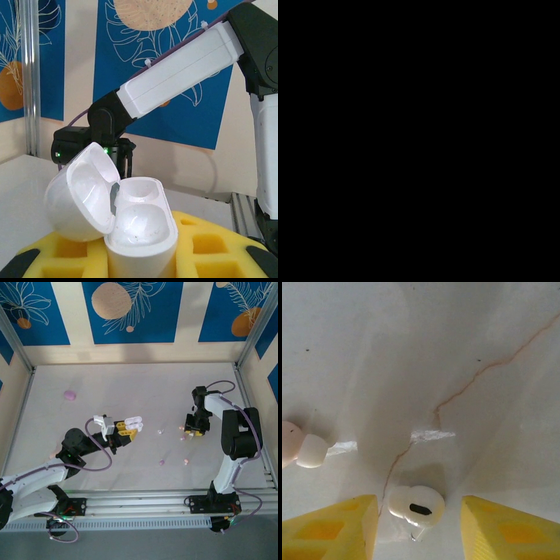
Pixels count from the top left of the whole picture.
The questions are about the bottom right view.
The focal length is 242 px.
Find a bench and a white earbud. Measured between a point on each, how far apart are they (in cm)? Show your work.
Bench: pixel (509, 413), depth ≈ 7.7 cm
White earbud: pixel (417, 506), depth ≈ 8.7 cm
Difference across the image ≈ 4.5 cm
Depth difference = 8.7 − 7.7 = 1.0 cm
Distance = √(difference across the image² + depth difference²) = √(4.5² + 1.0²) = 4.6 cm
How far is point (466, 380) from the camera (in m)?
0.07
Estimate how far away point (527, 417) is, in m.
0.08
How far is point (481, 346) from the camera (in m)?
0.07
